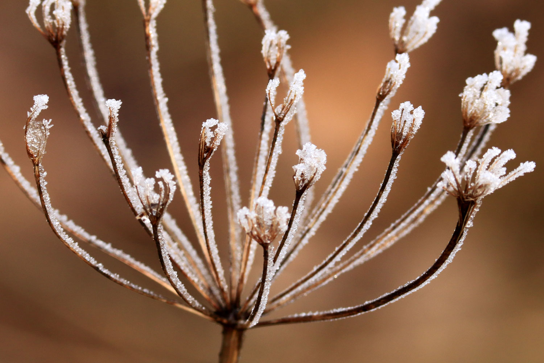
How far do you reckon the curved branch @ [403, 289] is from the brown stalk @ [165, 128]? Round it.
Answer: roughly 3 cm
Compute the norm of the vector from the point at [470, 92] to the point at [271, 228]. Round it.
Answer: roughly 3 cm
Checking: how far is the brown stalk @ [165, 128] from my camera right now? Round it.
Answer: roughly 6 cm
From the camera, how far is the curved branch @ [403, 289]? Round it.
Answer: roughly 5 cm
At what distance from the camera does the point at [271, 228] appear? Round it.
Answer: roughly 5 cm
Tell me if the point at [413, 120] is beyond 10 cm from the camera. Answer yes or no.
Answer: no
